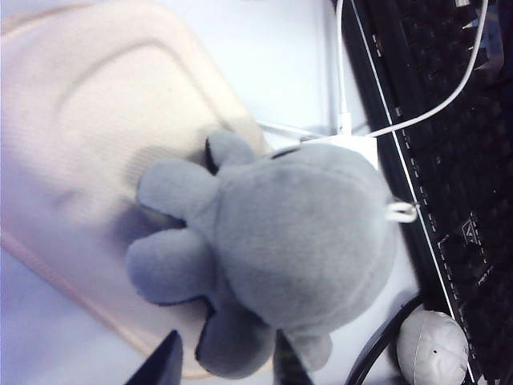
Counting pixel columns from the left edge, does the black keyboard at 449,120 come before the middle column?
no
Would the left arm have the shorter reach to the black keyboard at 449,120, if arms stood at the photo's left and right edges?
no
